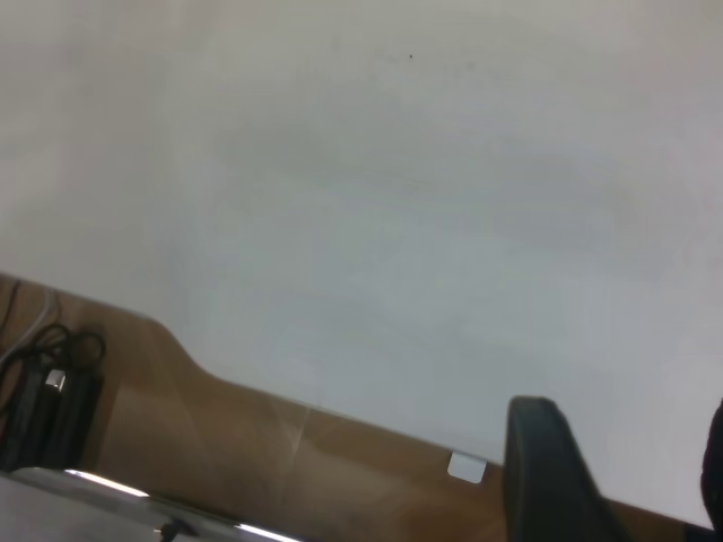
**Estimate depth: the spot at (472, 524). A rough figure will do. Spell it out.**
one hundred twenty-nine centimetres

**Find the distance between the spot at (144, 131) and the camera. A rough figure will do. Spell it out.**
forty-nine centimetres

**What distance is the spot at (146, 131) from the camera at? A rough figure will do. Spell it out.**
forty-nine centimetres

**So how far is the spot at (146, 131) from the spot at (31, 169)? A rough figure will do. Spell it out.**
eight centimetres

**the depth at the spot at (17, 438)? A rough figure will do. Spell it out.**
one hundred thirty-three centimetres

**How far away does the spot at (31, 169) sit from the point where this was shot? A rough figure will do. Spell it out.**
forty-eight centimetres

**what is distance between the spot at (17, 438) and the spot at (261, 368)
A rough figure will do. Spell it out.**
one hundred nine centimetres

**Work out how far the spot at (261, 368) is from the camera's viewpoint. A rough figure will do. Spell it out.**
forty-four centimetres

